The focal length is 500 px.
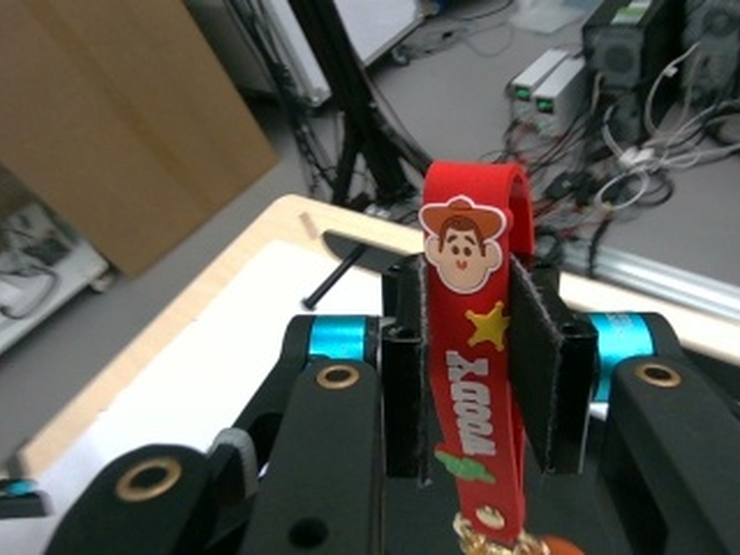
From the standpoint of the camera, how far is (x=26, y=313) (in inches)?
74.92

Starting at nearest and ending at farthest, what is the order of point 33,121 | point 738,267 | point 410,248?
point 410,248, point 738,267, point 33,121

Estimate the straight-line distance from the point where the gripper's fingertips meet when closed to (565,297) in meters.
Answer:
0.359

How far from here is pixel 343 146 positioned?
56.41 inches

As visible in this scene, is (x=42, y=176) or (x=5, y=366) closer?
(x=42, y=176)

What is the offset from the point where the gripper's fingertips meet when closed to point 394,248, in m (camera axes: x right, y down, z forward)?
(0.010, -0.039, 0.452)

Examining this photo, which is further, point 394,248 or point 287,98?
point 287,98

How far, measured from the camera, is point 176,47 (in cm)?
171.5

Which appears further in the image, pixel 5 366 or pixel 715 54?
pixel 5 366

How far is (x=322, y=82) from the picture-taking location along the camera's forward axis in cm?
202.7

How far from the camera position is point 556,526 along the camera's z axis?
0.309 metres

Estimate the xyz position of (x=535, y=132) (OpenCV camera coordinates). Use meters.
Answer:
(0.542, -0.473, 1.602)

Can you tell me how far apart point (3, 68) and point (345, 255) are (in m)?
1.417

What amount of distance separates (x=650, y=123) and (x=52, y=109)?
1746 millimetres

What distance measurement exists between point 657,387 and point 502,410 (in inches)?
2.35

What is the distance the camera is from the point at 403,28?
7.531 ft

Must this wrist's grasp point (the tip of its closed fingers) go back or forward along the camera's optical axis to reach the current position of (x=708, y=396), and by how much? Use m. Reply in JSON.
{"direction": "back", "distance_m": 0.053}

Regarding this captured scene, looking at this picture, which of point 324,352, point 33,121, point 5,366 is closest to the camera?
point 324,352

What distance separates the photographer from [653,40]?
1.209 metres

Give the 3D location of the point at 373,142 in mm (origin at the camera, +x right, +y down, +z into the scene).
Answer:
(13, -388, 1445)

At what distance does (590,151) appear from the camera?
55.22 inches

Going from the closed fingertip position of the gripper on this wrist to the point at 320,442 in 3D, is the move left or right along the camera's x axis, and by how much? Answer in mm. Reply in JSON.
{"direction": "left", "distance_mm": 24}

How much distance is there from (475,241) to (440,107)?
6.500ft

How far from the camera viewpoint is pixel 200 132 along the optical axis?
1888mm

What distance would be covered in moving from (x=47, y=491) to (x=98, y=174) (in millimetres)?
1457

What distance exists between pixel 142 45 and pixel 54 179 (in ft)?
1.653

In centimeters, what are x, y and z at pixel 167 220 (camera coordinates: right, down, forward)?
(-74.9, -21.2, 194.4)
